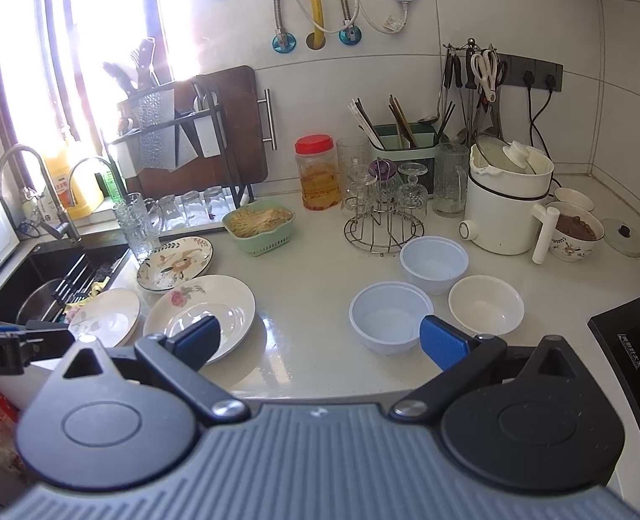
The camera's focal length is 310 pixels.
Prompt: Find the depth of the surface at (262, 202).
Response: 0.699 metres

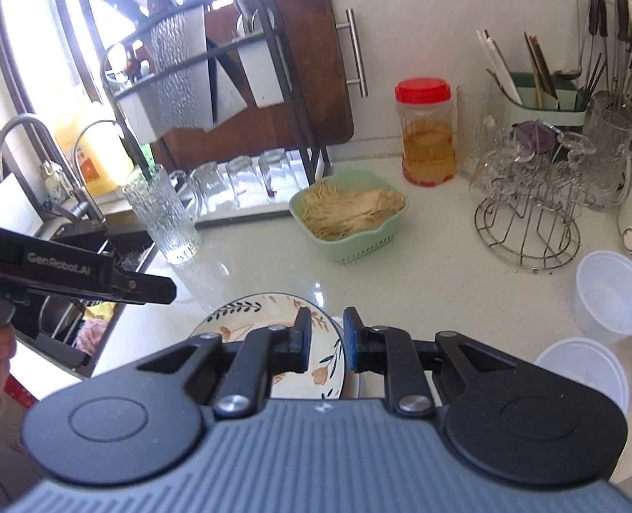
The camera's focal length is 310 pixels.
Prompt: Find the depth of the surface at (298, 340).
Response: 0.098 metres

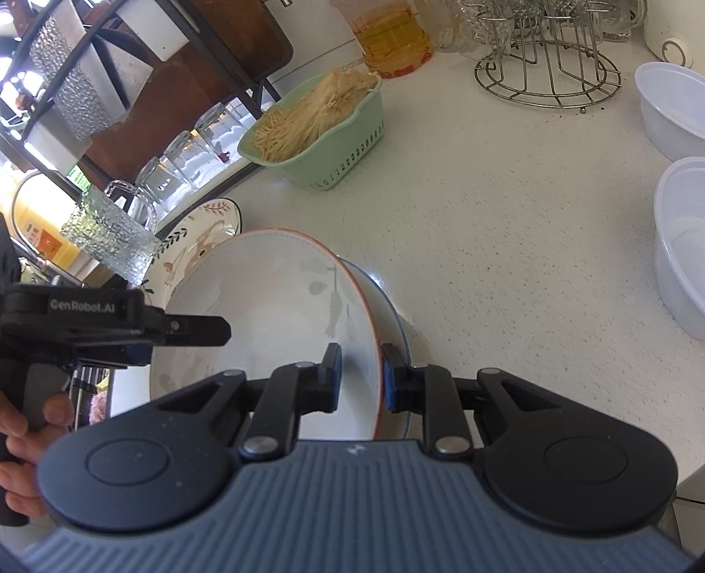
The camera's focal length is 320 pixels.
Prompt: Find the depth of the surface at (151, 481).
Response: 0.038 metres

